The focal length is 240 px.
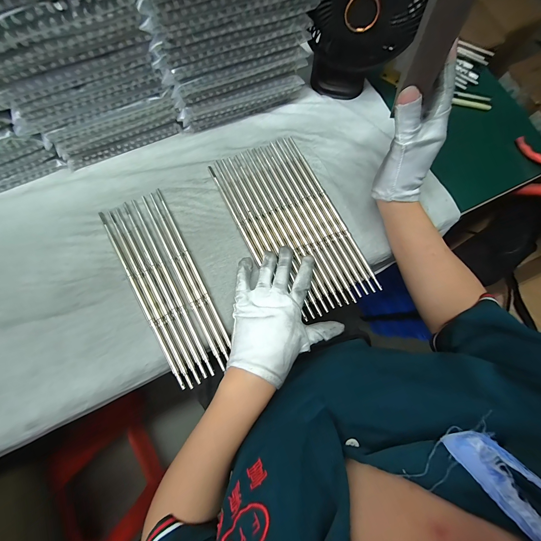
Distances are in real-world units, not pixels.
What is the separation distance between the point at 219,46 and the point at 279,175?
0.526 ft

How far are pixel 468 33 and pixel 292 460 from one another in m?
1.50

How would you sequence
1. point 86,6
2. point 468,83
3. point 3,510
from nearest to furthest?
1. point 86,6
2. point 468,83
3. point 3,510

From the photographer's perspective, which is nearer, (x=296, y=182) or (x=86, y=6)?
(x=86, y=6)

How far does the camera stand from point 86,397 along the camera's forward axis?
296mm

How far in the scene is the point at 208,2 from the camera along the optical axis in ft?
0.78

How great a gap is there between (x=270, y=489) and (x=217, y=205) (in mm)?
322

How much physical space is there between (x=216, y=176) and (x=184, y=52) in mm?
138

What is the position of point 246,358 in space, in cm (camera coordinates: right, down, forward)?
(-2.4, 8.9, 24.6)

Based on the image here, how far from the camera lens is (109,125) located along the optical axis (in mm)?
328

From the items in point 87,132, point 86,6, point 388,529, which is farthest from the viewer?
point 87,132

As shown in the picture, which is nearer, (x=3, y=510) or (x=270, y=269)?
(x=270, y=269)

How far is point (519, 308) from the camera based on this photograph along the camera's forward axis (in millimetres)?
483

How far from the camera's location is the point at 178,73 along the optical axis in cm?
29.2

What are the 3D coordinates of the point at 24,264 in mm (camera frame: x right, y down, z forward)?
(-334, -9, 332)

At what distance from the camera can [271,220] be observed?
1.134ft

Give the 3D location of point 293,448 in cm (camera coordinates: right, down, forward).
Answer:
(1.9, 15.3, 21.0)

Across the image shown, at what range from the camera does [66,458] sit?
66.0 cm

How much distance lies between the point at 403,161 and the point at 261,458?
31.9 cm

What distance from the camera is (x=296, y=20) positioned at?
0.28 metres

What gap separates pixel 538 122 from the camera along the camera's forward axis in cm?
84.3

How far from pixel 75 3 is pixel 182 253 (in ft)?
0.80

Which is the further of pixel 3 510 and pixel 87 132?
pixel 3 510
